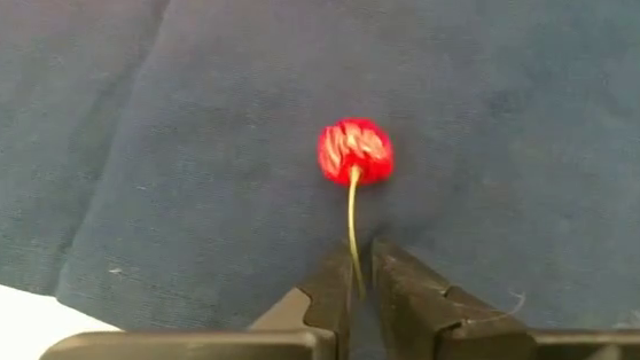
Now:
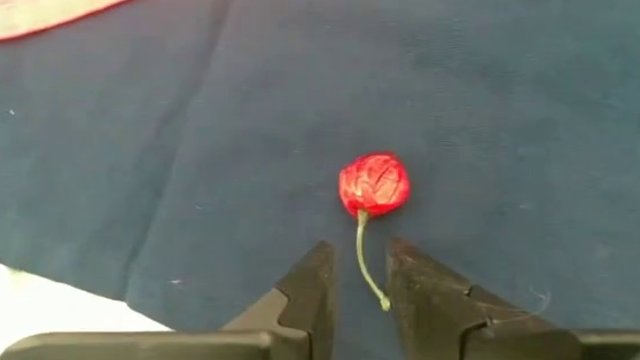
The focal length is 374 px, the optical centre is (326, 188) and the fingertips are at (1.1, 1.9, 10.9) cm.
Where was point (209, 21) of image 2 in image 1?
out of view
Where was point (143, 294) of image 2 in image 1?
[77, 286]
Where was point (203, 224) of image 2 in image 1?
[147, 206]
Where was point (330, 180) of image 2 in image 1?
[288, 155]
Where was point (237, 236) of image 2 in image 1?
[187, 219]
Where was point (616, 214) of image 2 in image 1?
[577, 190]
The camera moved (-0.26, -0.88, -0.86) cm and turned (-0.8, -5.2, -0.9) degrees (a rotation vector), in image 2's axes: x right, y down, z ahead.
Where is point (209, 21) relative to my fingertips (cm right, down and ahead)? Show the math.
Match in image 1: out of view, so can't triangulate
Estimated depth ≈ 13.9 cm
Right of the camera = (x − centre x) × depth ÷ focal length = (209 − 326) × 13.9 ÷ 374 = -4.3 cm
Down from the camera = (y − centre y) × depth ÷ focal length = (21 − 188) × 13.9 ÷ 374 = -6.2 cm
From the fingertips = (right, down, depth) − fingertips = (-4.3, -6.2, 13.9) − (1.1, 1.9, 10.9) = (-5.4, -8.1, 3.0) cm
If I closed now, would that point be between the fingertips? no
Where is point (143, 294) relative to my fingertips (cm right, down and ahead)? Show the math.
Match in image 1: (77, 286)
Lens distortion: small
Corrected for the turn = (77, 286) rotated by (0.8, 5.2, 0.9) degrees = (123, 272)
Parallax in y = 272 − 294 = -22 px
Pixels from centre = 272 − 188 = 84 px
Depth = (focal length × move down − pixels from centre × move ahead) ÷ parallax = (374 × (-0.88) − 84 × (-0.86)) ÷ (-22) = (-329.12 − (-72.24)) ÷ (-22) = -256.88 ÷ (-22) = 11.7 cm
Right of the camera = (x − centre x) × depth ÷ focal length = (143 − 326) × 11.7 ÷ 374 = -5.7 cm
Down from the camera = (y − centre y) × depth ÷ focal length = (294 − 188) × 11.7 ÷ 374 = 3.3 cm
From the fingertips = (right, down, depth) − fingertips = (-5.7, 3.3, 11.7) − (1.1, 1.9, 10.9) = (-6.8, 1.4, 0.8) cm
If I closed now, would that point be between the fingertips? no
